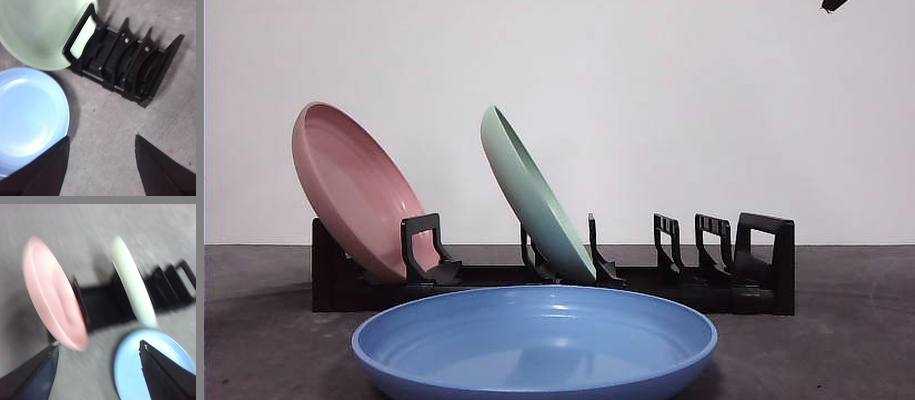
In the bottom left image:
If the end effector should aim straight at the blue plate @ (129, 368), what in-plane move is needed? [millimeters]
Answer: Right: 64mm, down: 209mm.
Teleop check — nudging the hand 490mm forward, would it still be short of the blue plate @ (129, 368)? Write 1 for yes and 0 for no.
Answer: 0
